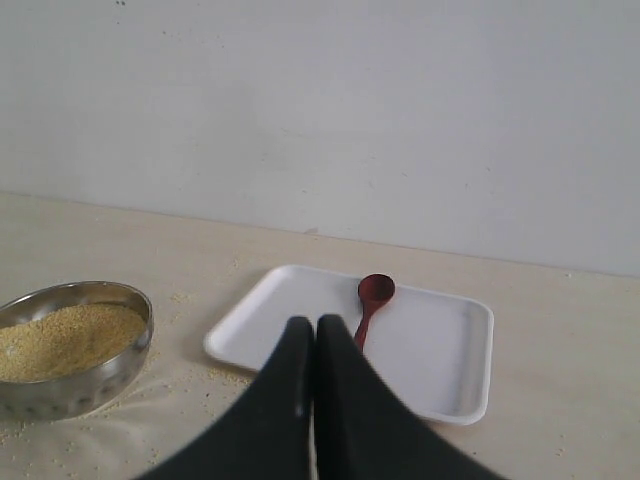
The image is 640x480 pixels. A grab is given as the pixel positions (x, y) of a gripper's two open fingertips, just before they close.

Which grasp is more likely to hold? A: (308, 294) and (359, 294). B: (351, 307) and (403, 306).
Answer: B

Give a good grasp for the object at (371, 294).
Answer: [[350, 306], [403, 307]]

